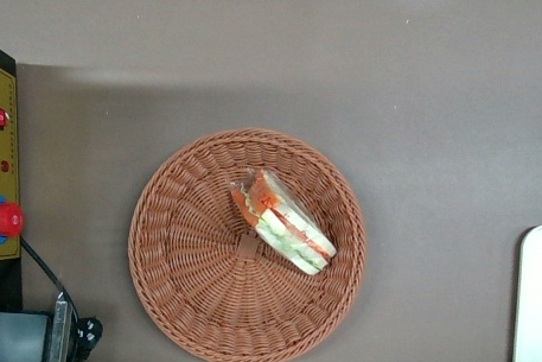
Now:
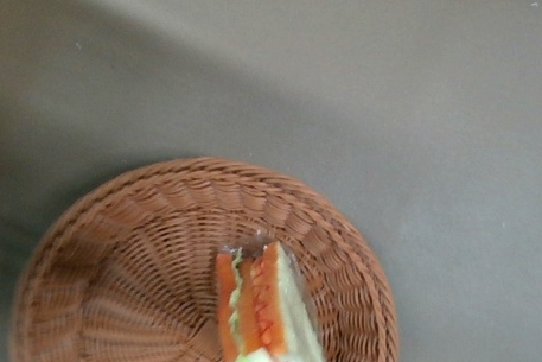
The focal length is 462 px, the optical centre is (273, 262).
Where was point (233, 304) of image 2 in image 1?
[247, 205]
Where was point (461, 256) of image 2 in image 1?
[378, 137]
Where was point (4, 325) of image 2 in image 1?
[125, 293]
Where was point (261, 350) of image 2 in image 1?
[268, 210]
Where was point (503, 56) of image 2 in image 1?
[347, 12]
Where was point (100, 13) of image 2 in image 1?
[112, 90]
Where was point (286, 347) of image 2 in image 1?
[281, 204]
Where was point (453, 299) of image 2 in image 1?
[386, 165]
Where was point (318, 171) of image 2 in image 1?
[269, 124]
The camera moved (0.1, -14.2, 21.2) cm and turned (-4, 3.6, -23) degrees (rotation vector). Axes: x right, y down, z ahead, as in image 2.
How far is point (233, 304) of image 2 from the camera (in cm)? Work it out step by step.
Same point in image 1: (247, 205)
Lens distortion: small
Without the rotation = (247, 205) rotated by (4, -3.6, 23) degrees = (249, 161)
Disparity in y = 161 - 304 = -143 px
Pixels from centre = 161 - 262 = -101 px
Depth = (focal length * move down - pixels from centre * move ahead) / disparity = (462 * (-14.2) - (-101) * 21.2) / (-143) = (-6560.4 - (-2141.2)) / (-143) = -4419.2 / (-143) = 30.9 cm
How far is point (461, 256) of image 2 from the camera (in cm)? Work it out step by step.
Same point in image 1: (378, 137)
Lens distortion: small
Without the rotation = (378, 137) rotated by (4, -3.6, 23) degrees = (397, 151)
Disparity in y = 151 - 256 = -105 px
Pixels from centre = 151 - 262 = -111 px
Depth = (focal length * move down - pixels from centre * move ahead) / disparity = (462 * (-14.2) - (-111) * 21.2) / (-105) = (-6560.4 - (-2353.2)) / (-105) = -4207.2 / (-105) = 40.1 cm
